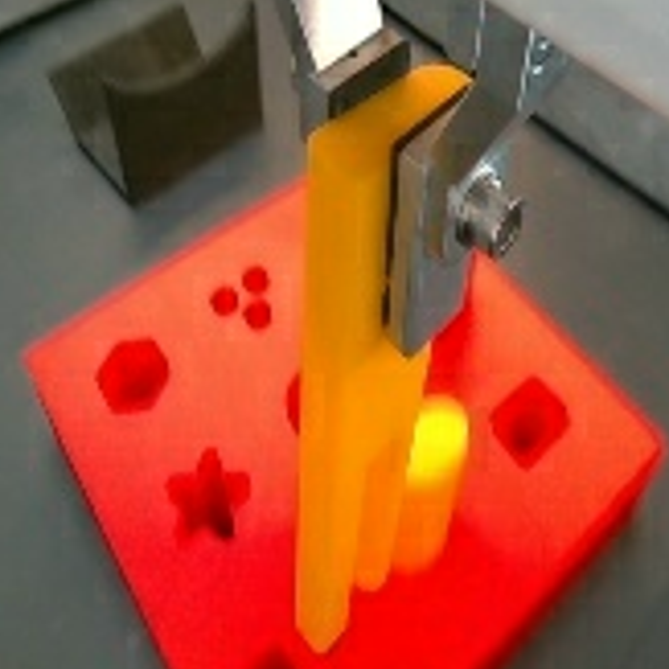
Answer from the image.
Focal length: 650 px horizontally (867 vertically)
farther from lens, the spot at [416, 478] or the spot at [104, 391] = the spot at [104, 391]
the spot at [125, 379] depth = 34.0 cm
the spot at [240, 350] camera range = 33.0 cm
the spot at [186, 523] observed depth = 28.5 cm
